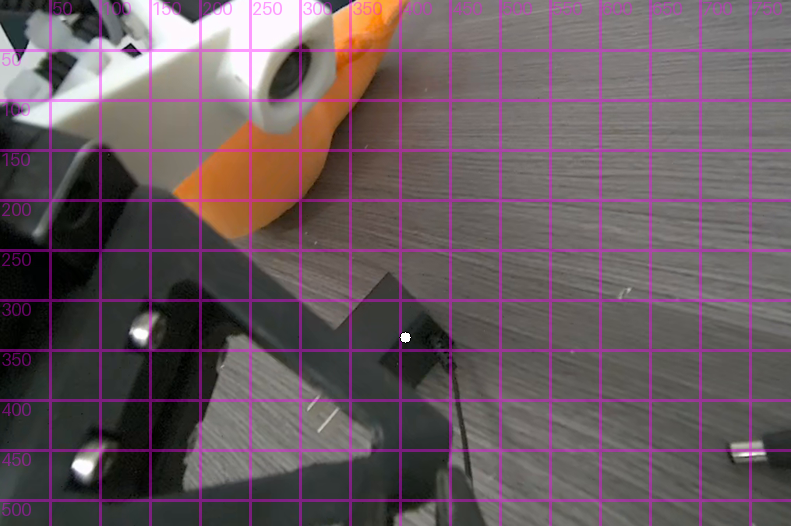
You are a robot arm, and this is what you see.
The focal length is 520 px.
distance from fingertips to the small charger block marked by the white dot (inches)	4.5
